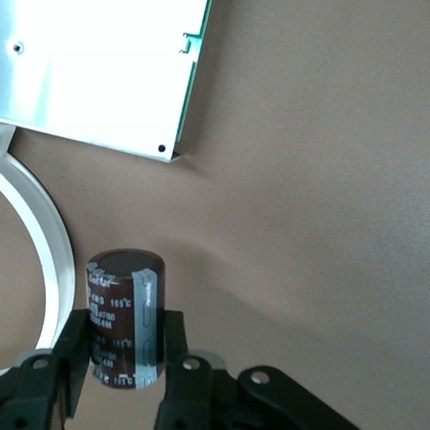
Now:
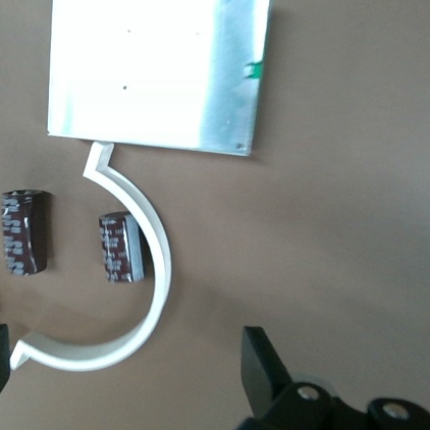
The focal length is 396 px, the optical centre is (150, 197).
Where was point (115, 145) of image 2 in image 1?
[15, 127]
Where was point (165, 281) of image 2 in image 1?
[60, 304]
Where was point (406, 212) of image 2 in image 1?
[372, 258]
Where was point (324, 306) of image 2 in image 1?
[257, 361]
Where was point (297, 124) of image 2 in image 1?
[249, 128]
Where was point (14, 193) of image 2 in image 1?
out of view
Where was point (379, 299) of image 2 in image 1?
[325, 360]
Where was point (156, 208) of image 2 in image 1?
[63, 213]
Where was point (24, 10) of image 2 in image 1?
out of view
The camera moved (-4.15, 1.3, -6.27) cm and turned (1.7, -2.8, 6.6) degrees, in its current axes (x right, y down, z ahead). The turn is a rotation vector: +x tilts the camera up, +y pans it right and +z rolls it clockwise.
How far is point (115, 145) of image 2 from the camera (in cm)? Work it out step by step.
In image 1: (15, 127)
Lens distortion: small
Without the rotation = (15, 127) rotated by (-1.7, 2.8, -6.6) degrees = (30, 155)
Parallax in x = 30 − 115 = -85 px
Pixels from centre = 30 − 150 = -120 px
Depth = (focal length × move right − pixels from centre × move ahead) ÷ parallax = (396 × (-4.15) − (-120) × (-6.27)) ÷ (-85) = (-1643.4 − 752.4) ÷ (-85) = -2395.8 ÷ (-85) = 28.2 cm
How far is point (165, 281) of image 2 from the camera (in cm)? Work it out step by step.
In image 1: (60, 304)
Lens distortion: small
Without the rotation = (60, 304) rotated by (-1.7, 2.8, -6.6) degrees = (93, 324)
Parallax in x = 93 − 165 = -72 px
Pixels from centre = 93 − 150 = -57 px
Depth = (focal length × move right − pixels from centre × move ahead) ÷ parallax = (396 × (-4.15) − (-57) × (-6.27)) ÷ (-72) = (-1643.4 − 357.39) ÷ (-72) = -2000.79 ÷ (-72) = 27.8 cm
